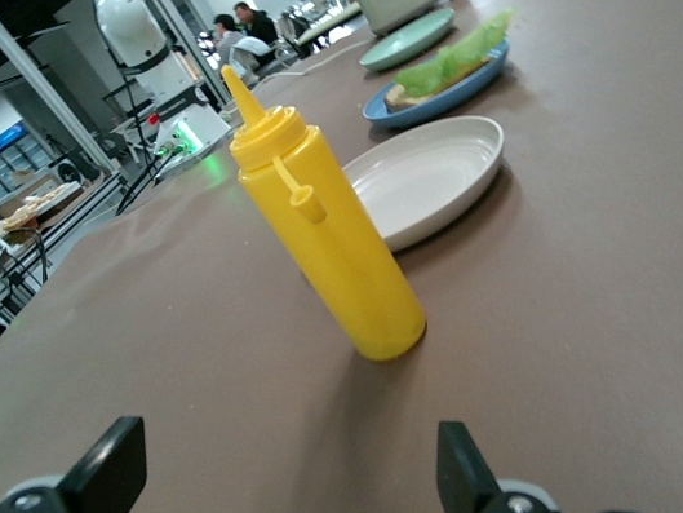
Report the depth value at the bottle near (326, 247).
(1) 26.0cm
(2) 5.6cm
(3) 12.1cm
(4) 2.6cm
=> (1) 26.0cm
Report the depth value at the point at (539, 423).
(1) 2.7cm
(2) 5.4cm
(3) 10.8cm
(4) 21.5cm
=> (4) 21.5cm
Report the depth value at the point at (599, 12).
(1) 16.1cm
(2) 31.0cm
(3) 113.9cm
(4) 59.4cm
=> (4) 59.4cm
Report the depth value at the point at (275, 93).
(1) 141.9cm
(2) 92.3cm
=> (1) 141.9cm
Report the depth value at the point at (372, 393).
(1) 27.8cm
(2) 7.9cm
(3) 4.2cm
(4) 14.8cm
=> (1) 27.8cm
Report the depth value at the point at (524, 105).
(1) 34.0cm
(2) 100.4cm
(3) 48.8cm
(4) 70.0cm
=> (3) 48.8cm
